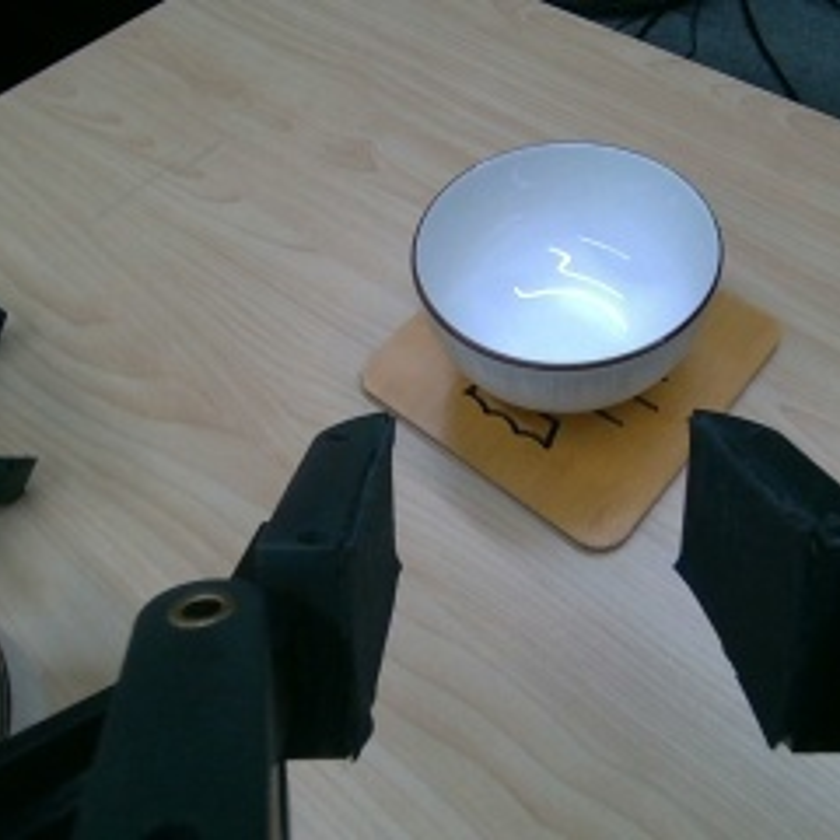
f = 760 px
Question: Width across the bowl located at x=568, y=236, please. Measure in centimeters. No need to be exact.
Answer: My estimate is 11 centimeters.

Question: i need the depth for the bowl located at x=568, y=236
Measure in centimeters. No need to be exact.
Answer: It's 31 centimeters away.

